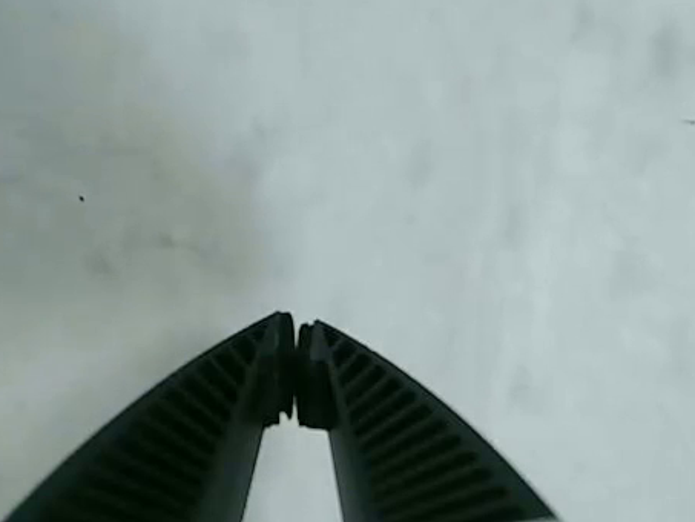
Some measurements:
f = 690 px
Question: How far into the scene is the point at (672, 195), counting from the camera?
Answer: The point at (672, 195) sits about 152 mm away.

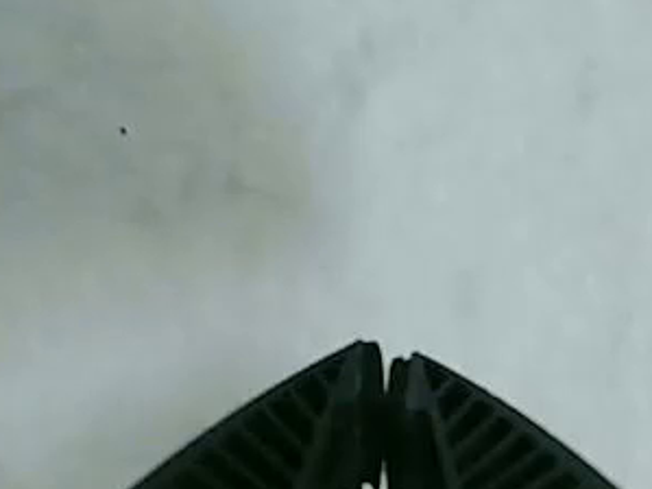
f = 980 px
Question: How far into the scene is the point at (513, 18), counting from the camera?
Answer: The point at (513, 18) sits about 147 mm away.

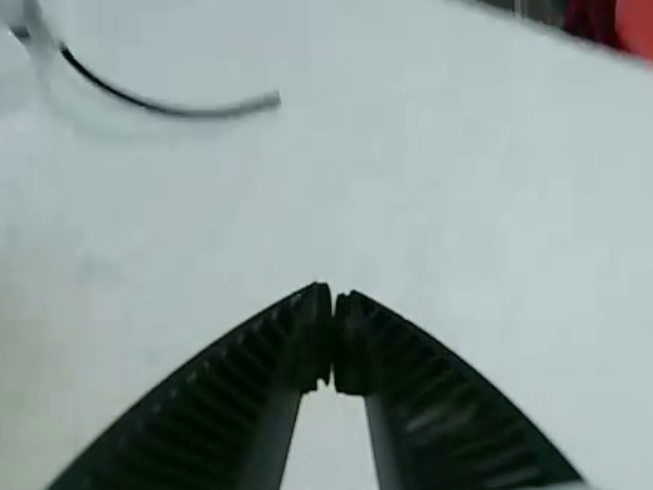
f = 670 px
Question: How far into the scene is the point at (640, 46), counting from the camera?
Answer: The point at (640, 46) sits about 1117 mm away.

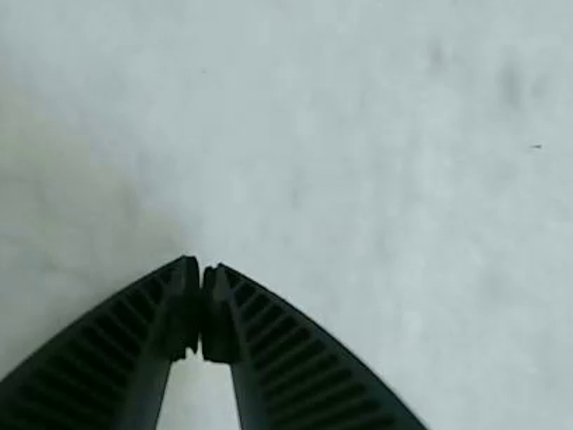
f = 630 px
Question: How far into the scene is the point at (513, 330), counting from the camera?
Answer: The point at (513, 330) sits about 155 mm away.

